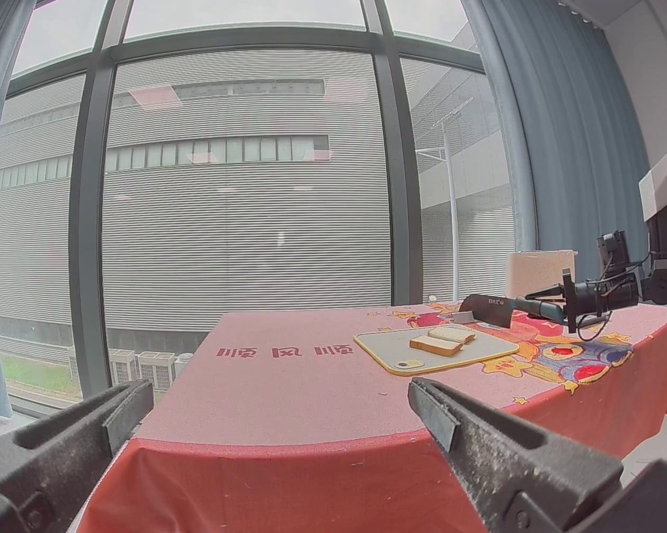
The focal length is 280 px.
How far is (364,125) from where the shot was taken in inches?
48.00

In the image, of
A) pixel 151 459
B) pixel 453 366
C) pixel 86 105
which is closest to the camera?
pixel 151 459

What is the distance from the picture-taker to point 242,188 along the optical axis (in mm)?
1111

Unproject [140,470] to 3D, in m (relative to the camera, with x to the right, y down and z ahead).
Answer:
(-0.161, 0.191, 0.179)

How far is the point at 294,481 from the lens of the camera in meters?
0.207

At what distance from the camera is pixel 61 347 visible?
0.908 metres

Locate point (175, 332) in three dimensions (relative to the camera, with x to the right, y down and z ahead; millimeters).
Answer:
(-684, 306, 1080)

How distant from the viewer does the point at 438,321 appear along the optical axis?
0.666 metres

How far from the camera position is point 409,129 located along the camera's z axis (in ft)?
3.713

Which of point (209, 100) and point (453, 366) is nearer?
point (453, 366)

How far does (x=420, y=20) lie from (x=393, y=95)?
69.8cm

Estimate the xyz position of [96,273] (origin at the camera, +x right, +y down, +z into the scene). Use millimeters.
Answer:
(-1032, 47, 943)

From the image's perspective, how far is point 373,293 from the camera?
50.09 inches

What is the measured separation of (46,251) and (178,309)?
2.408 feet

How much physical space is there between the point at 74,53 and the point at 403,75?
5.567 feet

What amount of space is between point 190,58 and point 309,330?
1.353 m

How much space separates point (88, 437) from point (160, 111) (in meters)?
1.402

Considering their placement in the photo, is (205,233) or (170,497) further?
(205,233)

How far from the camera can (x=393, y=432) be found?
0.249 m

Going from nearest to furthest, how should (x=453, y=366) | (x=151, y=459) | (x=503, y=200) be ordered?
1. (x=151, y=459)
2. (x=453, y=366)
3. (x=503, y=200)

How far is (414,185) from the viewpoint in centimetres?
114.4

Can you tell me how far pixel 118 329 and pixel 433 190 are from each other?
5.274 ft

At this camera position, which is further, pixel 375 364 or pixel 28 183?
pixel 28 183
